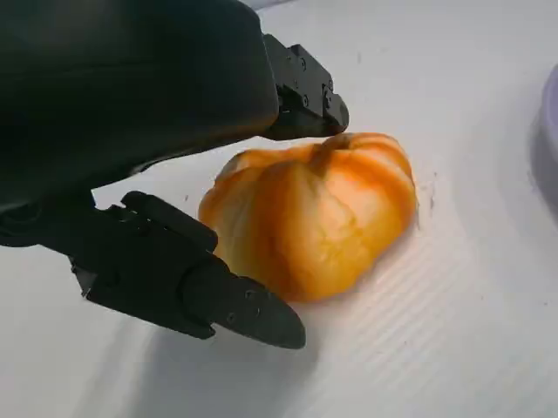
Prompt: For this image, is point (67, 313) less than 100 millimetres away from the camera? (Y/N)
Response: N.

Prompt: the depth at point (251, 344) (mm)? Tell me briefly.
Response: It's 166 millimetres away.

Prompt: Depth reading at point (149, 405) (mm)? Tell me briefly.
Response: Estimated at 159 millimetres.

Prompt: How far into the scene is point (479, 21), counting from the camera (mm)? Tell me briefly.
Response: 302 millimetres.

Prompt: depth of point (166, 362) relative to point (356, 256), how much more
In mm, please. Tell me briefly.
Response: Close to 26 millimetres.

